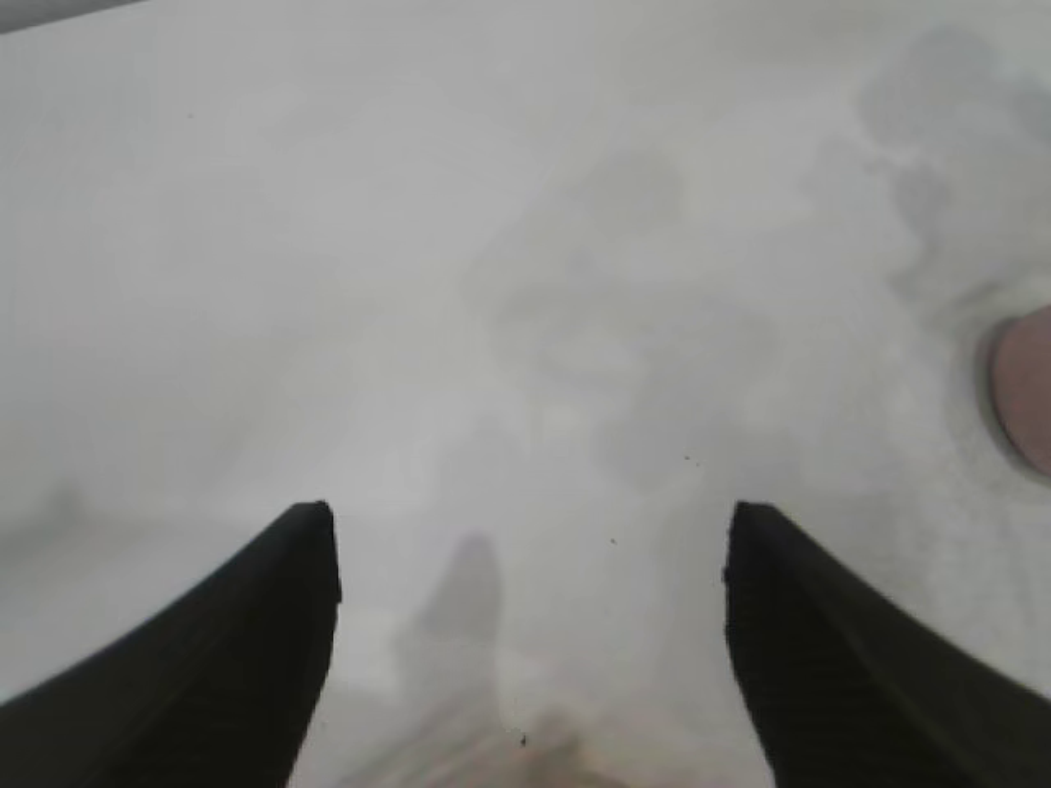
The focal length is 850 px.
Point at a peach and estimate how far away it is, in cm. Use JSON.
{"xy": [1027, 389], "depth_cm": 29.6}
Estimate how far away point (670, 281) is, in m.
0.294
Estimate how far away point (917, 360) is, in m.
0.313
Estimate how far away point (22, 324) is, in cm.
23.2
